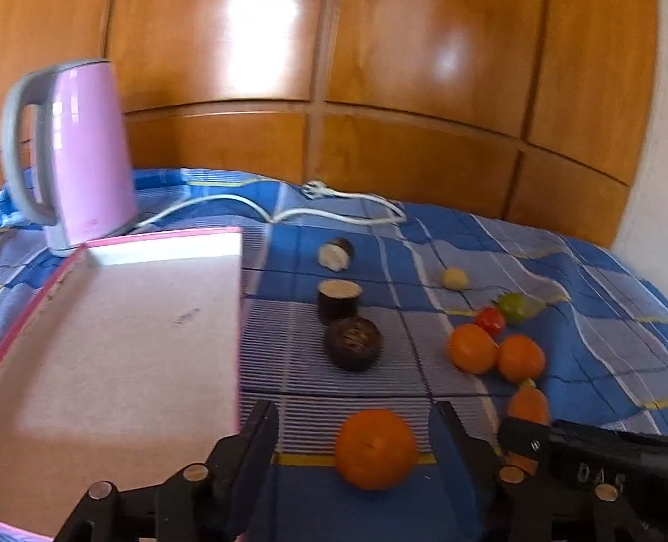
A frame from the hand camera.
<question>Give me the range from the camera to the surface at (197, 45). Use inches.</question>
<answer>Looking through the camera, the surface at (197, 45) is about 17.0 inches away.</answer>
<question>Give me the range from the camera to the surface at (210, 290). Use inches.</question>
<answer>Looking through the camera, the surface at (210, 290) is about 11.0 inches away.</answer>
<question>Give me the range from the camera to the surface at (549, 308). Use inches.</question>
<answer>Looking through the camera, the surface at (549, 308) is about 11.9 inches away.</answer>
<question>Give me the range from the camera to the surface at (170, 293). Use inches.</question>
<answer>Looking through the camera, the surface at (170, 293) is about 10.7 inches away.</answer>
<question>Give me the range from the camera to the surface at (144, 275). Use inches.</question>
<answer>Looking through the camera, the surface at (144, 275) is about 11.6 inches away.</answer>
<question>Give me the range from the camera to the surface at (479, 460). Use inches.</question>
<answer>Looking through the camera, the surface at (479, 460) is about 2.9 inches away.</answer>
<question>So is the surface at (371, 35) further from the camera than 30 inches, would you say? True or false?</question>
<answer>False.</answer>
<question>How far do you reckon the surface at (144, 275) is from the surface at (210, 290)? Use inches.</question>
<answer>The distance of the surface at (144, 275) from the surface at (210, 290) is about 3.2 inches.</answer>
